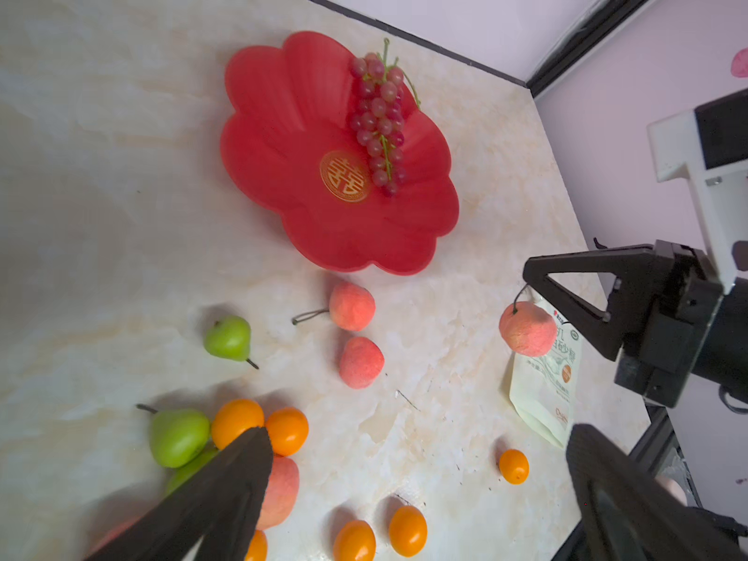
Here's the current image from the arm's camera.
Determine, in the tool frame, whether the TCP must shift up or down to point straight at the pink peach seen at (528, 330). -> down
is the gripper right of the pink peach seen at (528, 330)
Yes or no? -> No.
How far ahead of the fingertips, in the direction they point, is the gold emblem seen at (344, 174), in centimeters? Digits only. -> 30.2
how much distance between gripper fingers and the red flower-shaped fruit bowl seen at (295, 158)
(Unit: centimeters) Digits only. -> 30.6
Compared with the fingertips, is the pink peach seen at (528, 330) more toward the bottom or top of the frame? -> Top.
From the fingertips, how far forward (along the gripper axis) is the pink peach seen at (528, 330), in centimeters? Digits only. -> 12.7
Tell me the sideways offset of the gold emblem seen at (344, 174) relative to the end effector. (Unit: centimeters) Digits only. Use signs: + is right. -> -7.6
